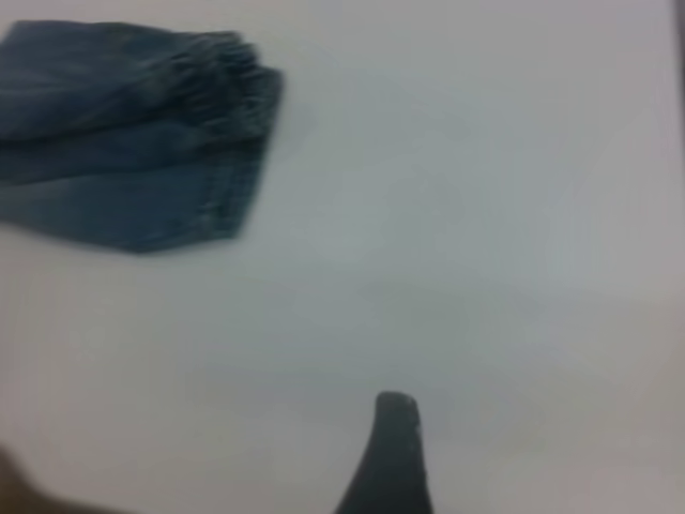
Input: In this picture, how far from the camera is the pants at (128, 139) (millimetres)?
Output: 558
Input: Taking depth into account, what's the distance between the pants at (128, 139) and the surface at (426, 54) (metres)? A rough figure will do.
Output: 0.29
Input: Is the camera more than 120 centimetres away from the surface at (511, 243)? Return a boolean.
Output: false
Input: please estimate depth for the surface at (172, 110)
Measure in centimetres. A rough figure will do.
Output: 54
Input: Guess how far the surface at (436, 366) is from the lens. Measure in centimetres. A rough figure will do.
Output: 45
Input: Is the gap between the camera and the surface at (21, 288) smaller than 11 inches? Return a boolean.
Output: false
